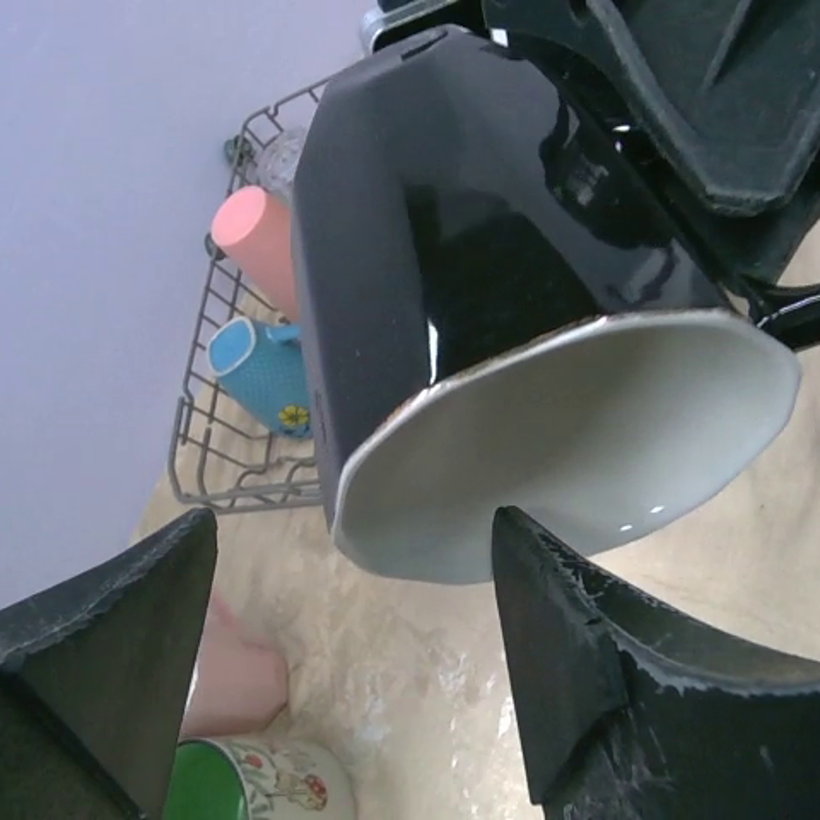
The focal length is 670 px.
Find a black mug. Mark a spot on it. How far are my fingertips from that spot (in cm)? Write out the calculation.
Where the fingertips would meet: pixel (352, 527), depth: about 14.8 cm
Black mug: pixel (523, 340), depth: about 9.9 cm
Ahead = object depth - fingertip depth = 9.9 - 14.8 = -4.9 cm
Right of the fingertips: about 2.8 cm
Down from the fingertips: about -3.6 cm
Straight-line distance = sqrt(ahead^2 + right^2 + down^2) = sqrt((-4.9)^2 + 2.8^2 + (-3.6)^2) = 6.7 cm
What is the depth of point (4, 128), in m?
0.538
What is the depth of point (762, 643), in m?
0.369
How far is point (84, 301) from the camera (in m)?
0.616
